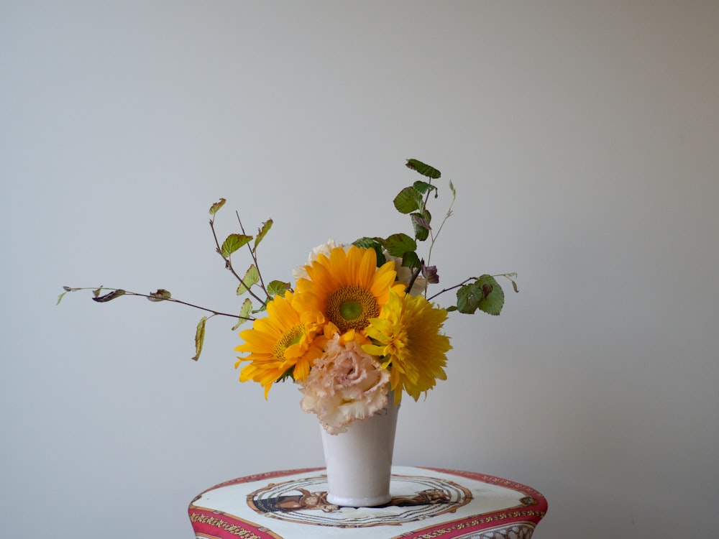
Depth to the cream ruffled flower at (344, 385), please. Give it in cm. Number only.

94.6

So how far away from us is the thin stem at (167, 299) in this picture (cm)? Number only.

105.3

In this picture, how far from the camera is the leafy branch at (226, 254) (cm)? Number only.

105.6

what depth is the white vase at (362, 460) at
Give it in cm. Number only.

101.4

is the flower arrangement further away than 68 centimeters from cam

Yep

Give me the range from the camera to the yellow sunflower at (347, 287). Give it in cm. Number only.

99.5

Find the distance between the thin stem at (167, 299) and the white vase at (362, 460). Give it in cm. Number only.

27.7

